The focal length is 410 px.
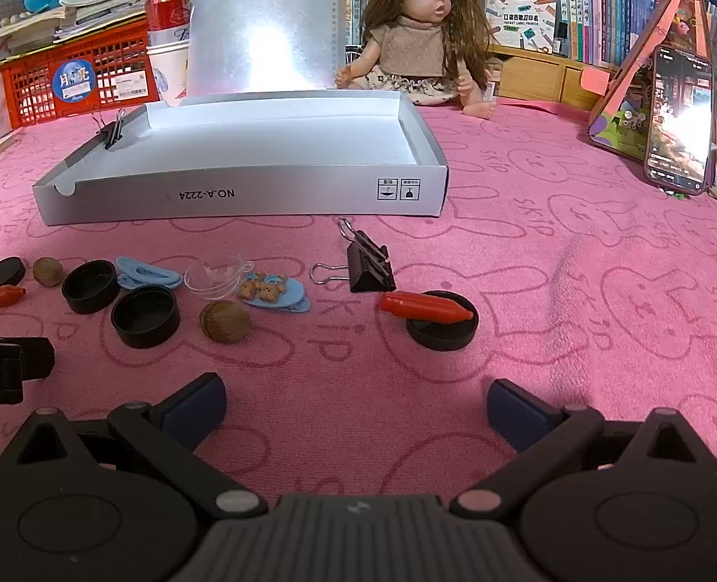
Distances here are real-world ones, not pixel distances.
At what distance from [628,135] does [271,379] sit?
0.496 meters

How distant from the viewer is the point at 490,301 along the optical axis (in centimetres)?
20.5

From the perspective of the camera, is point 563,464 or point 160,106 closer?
point 563,464

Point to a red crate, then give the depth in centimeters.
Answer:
[86,78], 52.6 centimeters

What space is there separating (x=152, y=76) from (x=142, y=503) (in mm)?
678

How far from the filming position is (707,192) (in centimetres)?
37.1

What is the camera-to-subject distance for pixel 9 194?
307 mm

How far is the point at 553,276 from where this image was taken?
0.733 feet

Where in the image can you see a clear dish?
(214, 275)

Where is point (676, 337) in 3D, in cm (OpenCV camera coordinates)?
(18.1, 2.7, 18.4)

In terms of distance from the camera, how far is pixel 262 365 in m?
0.169

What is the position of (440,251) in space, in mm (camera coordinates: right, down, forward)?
(48, -23, 240)

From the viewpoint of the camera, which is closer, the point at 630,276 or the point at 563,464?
the point at 563,464

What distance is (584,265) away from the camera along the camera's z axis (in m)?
0.232

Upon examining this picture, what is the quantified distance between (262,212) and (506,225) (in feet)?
0.532

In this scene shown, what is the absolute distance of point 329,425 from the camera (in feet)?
0.488

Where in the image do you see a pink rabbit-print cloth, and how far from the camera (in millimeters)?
(531, 261), 235 millimeters

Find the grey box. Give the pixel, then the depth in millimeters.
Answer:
(253, 195), 249 millimeters

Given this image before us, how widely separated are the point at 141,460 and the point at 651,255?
320mm

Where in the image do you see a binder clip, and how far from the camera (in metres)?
(367, 266), 0.203 metres

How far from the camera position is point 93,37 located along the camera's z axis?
1.541 ft

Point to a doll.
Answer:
[420,40]

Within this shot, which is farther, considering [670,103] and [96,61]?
[96,61]
